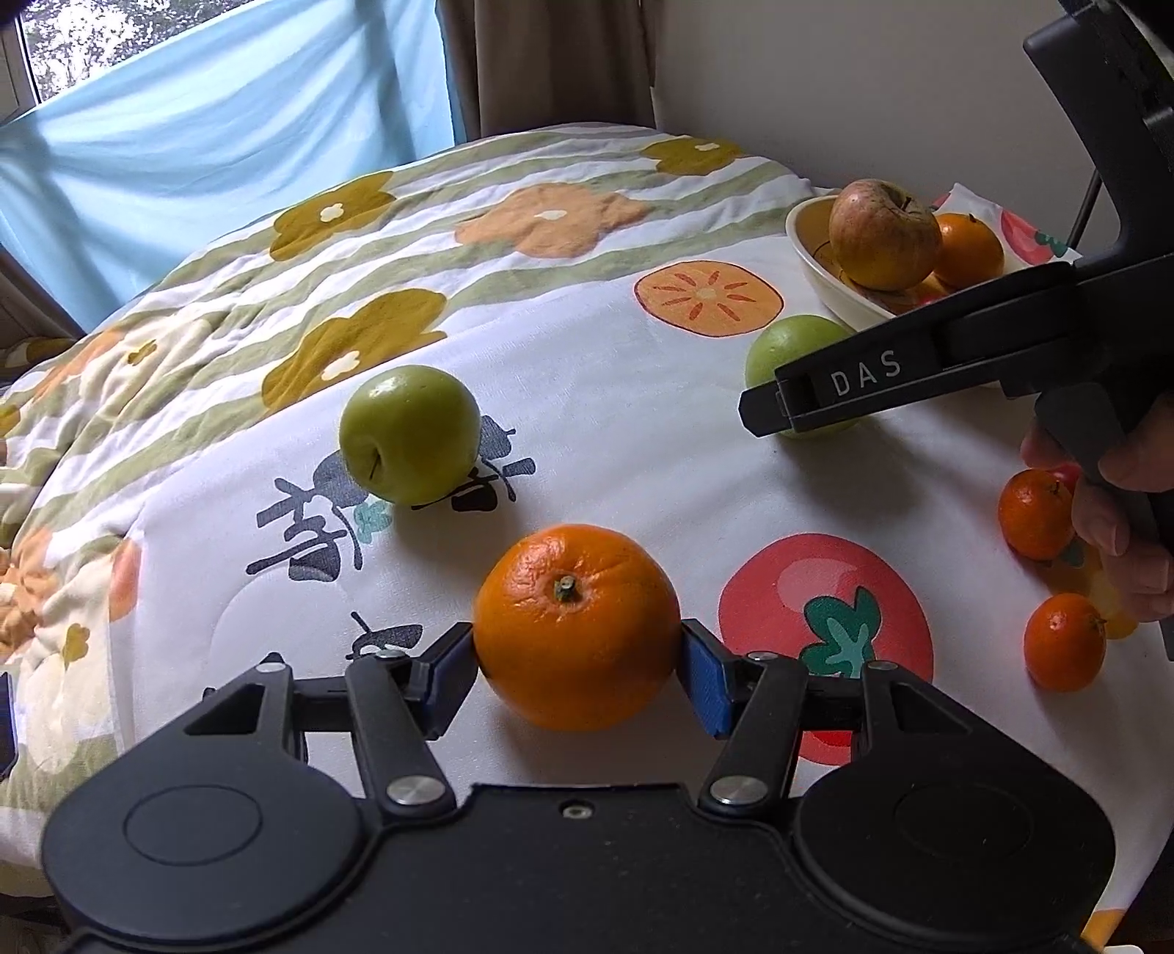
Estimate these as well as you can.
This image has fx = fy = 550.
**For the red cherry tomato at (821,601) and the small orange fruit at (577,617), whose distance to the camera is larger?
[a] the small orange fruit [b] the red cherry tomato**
[b] the red cherry tomato

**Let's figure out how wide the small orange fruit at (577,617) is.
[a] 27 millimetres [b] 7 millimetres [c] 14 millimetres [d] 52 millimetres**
[d] 52 millimetres

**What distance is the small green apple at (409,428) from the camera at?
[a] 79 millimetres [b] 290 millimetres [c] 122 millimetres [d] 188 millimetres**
[d] 188 millimetres

